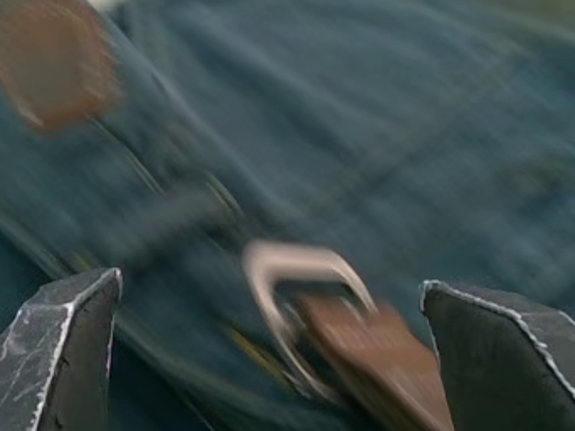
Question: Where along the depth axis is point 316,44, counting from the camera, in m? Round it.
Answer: 0.29 metres

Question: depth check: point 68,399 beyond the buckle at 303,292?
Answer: no

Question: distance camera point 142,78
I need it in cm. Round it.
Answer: 25 centimetres

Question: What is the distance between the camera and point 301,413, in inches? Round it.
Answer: 6 inches

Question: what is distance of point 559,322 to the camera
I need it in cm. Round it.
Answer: 8 centimetres

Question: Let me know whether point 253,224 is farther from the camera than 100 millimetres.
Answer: yes

